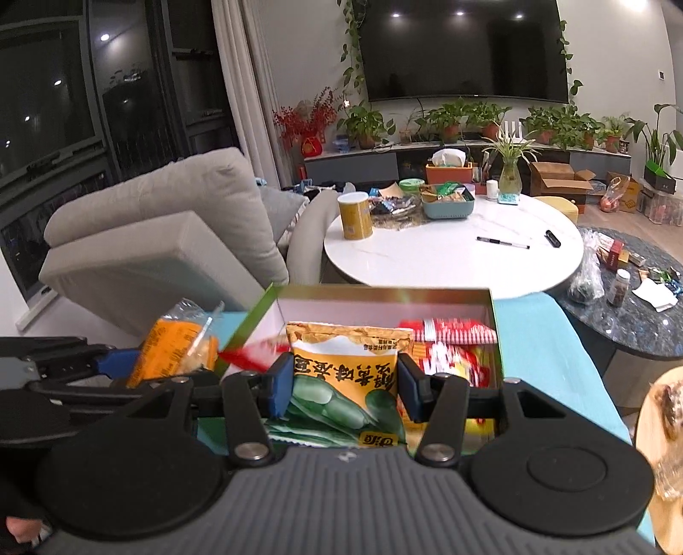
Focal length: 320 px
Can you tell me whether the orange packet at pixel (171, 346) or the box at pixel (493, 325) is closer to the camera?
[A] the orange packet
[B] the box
A
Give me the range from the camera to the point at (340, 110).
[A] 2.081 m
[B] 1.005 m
A
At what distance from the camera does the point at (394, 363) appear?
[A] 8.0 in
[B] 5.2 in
B
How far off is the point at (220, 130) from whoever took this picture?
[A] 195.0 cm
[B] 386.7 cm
A
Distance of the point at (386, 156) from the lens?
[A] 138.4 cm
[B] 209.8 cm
B
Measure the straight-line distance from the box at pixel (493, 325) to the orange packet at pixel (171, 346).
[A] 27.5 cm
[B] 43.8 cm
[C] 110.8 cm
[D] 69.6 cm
A
